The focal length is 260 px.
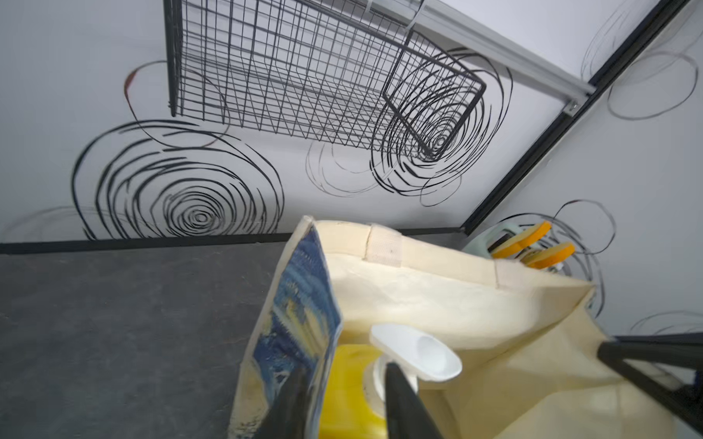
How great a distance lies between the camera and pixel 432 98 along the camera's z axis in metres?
0.48

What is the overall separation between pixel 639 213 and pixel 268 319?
2.459 feet

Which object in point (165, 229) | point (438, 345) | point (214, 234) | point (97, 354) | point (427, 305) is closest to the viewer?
point (438, 345)

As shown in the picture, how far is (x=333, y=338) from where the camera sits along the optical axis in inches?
3.90

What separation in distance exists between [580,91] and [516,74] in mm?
178

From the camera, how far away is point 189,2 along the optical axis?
262 millimetres

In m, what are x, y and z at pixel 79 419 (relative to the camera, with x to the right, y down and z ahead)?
(-0.293, 0.202, 0.271)

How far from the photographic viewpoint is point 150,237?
1.492ft

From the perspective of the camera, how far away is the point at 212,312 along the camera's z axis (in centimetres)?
39.1

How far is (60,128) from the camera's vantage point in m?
0.32

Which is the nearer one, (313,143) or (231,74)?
(231,74)

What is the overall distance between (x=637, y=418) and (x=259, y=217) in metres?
0.55

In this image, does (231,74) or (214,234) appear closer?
(231,74)

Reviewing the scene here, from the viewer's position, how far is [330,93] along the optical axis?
40.7cm

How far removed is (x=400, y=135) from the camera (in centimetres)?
52.1

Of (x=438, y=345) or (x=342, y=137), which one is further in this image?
(x=342, y=137)

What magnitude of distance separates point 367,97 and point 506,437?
18.02 inches

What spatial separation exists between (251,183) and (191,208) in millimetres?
112

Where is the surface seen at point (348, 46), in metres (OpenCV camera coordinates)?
(-0.005, -0.218, 0.354)

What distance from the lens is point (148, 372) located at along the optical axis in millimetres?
318

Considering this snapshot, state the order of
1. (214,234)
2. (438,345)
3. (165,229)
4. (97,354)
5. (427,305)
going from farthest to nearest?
(214,234) → (165,229) → (97,354) → (427,305) → (438,345)

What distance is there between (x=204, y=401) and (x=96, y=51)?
0.40m

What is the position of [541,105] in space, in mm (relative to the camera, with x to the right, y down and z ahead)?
(423, -239, 596)
